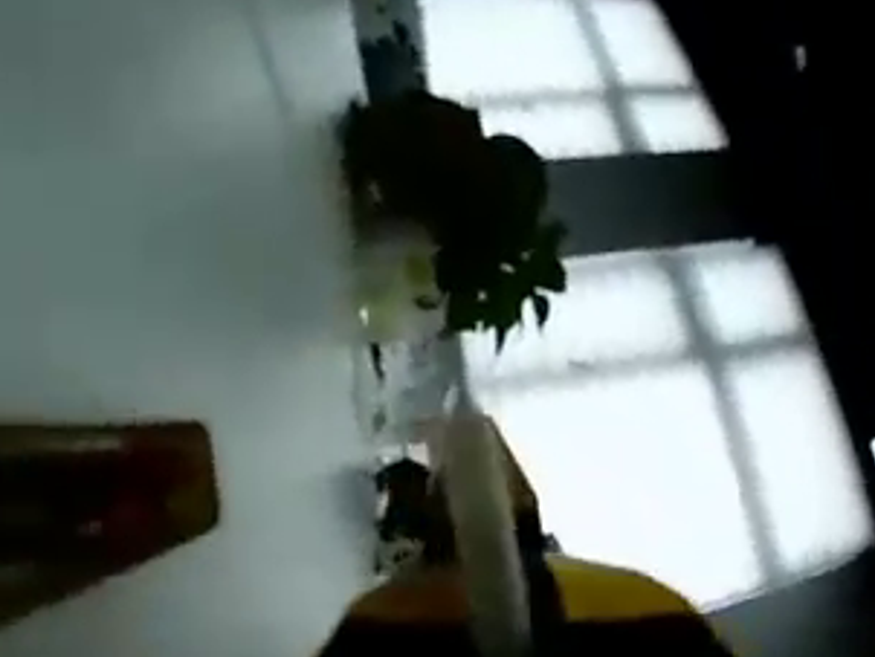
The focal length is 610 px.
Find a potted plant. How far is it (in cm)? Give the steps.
Pixel: (421, 154)
Endpoints: (378, 101), (549, 313)
Size in the image = √((549 - 378)² + (313 - 101)²) = 272 px
Physical size ≈ 50.1 cm
Distance from the camera = focal length × physical size / size in the image = 610 × 50.1 / 272 = 112.4 cm
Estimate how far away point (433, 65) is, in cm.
357.2
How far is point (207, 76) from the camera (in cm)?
33.2
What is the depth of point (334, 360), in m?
0.687
